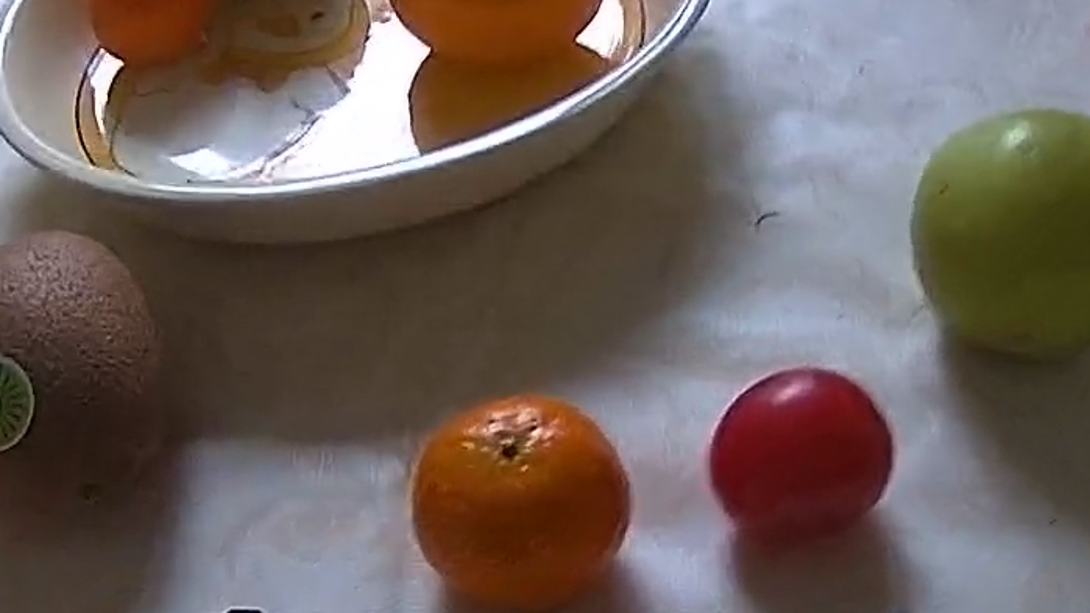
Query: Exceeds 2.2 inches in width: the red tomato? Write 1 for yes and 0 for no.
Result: 0
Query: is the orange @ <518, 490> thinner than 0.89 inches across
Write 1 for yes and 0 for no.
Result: 0
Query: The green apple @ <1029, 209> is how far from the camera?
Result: 8.2 inches.
